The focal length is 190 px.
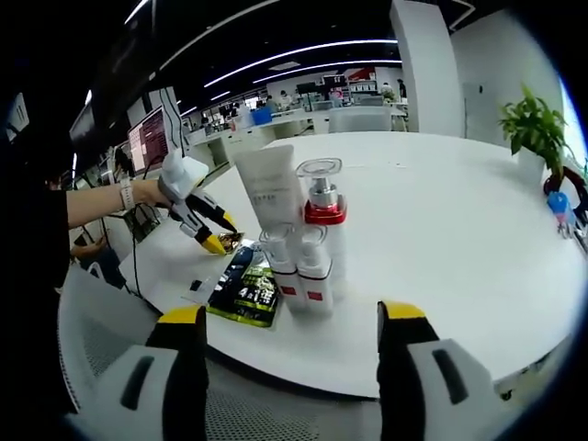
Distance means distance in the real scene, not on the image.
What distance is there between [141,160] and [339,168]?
828 mm

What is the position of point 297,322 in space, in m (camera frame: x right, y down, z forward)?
(0.007, 0.124, 0.212)

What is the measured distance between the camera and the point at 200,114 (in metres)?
4.820

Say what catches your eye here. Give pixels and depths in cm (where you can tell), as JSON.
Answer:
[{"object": "potted plant", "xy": [533, 130]}, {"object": "white tube", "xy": [267, 187], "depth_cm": 17.1}, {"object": "pouch", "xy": [243, 283], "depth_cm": 27.6}, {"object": "red-collared pump bottle", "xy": [322, 207], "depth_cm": 16.2}, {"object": "gold packet", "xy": [231, 242], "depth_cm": 37.5}]

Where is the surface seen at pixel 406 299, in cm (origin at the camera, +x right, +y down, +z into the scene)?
(14.3, 10.0, 19.5)

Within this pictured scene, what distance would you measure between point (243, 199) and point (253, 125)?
268.9 cm

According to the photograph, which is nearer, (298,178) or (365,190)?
(298,178)

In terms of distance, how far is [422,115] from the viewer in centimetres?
180.7

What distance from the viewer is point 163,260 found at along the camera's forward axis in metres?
0.374

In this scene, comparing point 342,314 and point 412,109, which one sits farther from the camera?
point 412,109

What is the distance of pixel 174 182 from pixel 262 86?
6025 millimetres

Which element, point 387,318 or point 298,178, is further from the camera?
point 298,178

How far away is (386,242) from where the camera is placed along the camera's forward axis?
0.285m

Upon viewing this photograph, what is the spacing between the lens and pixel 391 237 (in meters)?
0.290

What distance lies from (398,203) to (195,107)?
20.786ft

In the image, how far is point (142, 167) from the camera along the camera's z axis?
1.992 feet

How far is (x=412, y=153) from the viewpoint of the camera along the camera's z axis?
575mm

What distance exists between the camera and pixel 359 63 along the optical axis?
151.47 inches
